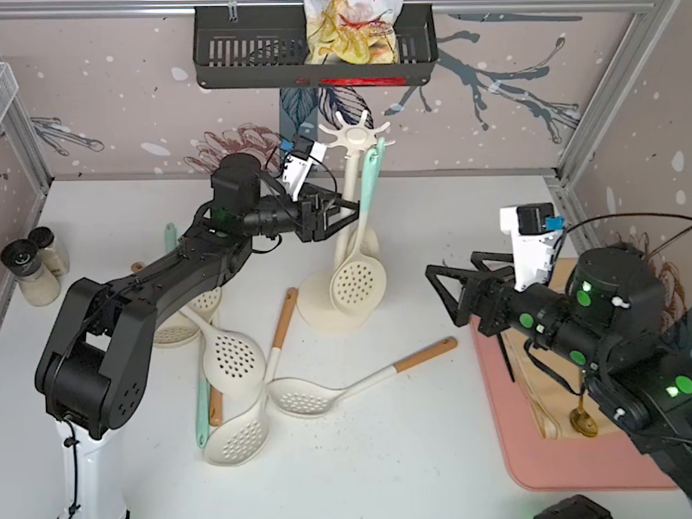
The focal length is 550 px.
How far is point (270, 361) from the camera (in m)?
0.938
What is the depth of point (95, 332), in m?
0.569
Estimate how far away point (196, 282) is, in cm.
65.5
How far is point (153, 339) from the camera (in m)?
0.545
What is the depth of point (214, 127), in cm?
119.0
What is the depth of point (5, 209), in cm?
112.7
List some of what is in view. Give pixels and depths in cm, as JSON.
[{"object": "black lid pepper shaker", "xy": [20, 256], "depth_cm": 95.4}, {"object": "cream salt shaker", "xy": [41, 235], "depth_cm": 100.2}]
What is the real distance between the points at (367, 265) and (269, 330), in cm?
23.1
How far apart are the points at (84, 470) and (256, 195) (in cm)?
38.6
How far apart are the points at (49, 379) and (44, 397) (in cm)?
2.6
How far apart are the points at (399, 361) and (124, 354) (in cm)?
56.1
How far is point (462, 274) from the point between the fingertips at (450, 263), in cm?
8.4
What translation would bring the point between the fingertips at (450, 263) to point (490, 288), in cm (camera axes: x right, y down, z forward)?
1.0, 1.9, -10.1
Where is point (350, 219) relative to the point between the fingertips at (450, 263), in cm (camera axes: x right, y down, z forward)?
-10.9, -5.6, 11.6
